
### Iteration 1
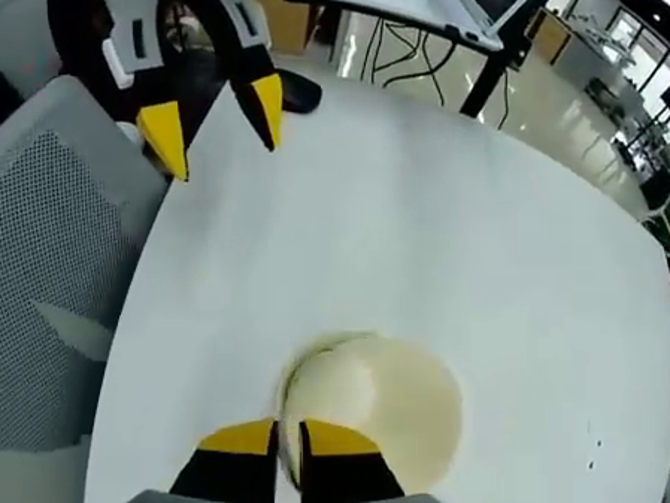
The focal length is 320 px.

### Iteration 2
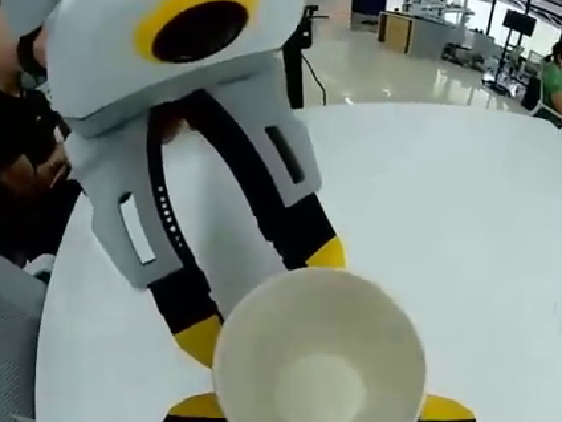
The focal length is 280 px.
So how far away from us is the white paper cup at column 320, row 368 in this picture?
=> Around 83 mm.
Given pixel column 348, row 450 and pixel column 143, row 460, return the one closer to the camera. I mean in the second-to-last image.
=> Pixel column 348, row 450.
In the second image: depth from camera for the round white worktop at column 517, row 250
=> Around 231 mm.
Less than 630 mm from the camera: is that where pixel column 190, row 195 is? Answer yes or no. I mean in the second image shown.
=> Yes.
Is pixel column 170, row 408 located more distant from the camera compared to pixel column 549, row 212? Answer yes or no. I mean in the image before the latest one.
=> No.
